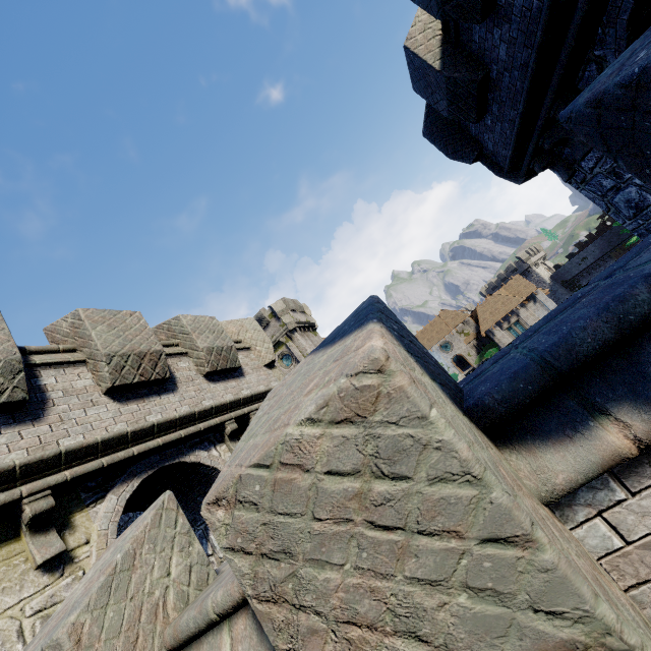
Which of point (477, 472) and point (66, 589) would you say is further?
point (66, 589)

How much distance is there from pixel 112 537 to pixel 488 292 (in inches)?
2958

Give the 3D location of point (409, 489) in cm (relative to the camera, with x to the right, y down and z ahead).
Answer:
(34, 66, 131)

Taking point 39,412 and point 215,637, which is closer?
point 215,637

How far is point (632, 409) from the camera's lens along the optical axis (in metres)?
1.41

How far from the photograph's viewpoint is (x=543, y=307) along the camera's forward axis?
45.0 meters

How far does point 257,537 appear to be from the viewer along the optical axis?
5.24ft

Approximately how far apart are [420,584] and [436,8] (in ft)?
22.9

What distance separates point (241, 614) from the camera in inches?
92.1

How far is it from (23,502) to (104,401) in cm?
194

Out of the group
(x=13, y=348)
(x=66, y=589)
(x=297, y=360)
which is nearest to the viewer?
(x=66, y=589)

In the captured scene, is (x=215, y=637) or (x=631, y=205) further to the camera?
(x=631, y=205)

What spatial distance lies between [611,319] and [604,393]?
0.34 meters

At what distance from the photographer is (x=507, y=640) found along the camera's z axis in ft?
3.83

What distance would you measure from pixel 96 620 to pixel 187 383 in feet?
18.9

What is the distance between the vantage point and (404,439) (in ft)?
4.34

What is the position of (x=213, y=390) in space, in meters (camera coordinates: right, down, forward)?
(-2.88, 1.66, 8.35)

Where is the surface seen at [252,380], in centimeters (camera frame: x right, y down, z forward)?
(-221, 169, 990)

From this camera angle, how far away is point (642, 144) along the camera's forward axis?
1765 millimetres

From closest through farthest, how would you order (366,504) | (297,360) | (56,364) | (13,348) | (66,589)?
(366,504) < (66,589) < (13,348) < (56,364) < (297,360)

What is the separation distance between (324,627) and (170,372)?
727 centimetres

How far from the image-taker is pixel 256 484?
5.27ft

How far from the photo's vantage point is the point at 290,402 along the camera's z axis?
1.95 meters
